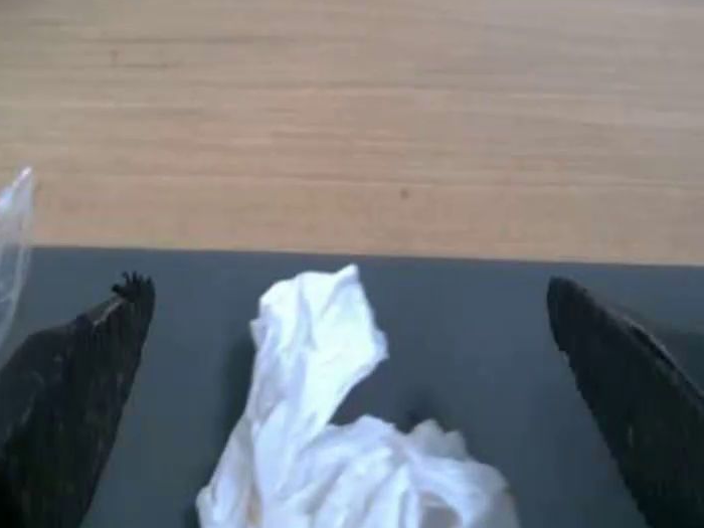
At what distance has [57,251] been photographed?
17.3 cm

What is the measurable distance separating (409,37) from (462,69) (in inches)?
1.67

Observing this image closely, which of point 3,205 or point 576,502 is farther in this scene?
point 3,205

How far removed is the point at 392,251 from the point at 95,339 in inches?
4.99

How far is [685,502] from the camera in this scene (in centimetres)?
8.4

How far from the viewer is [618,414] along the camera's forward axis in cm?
10.3

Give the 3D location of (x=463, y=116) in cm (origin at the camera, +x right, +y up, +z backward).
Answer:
(6.0, 6.0, -27.4)

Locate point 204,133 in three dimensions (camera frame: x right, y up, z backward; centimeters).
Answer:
(-7.2, 4.8, -23.4)

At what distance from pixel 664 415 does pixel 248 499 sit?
0.294 feet

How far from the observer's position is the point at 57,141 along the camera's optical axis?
0.215 m

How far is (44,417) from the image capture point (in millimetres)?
75

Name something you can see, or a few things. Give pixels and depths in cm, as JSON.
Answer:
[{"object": "crumpled tissue", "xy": [348, 477], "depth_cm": 11.9}]

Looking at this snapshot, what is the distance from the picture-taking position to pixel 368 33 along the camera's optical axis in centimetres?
32.6

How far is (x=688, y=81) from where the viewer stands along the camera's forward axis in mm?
338

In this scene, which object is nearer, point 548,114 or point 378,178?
point 378,178

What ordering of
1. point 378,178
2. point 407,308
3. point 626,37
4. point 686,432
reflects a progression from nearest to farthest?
point 686,432
point 407,308
point 378,178
point 626,37

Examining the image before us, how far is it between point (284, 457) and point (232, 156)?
13.2 centimetres

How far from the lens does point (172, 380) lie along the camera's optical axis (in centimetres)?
15.0
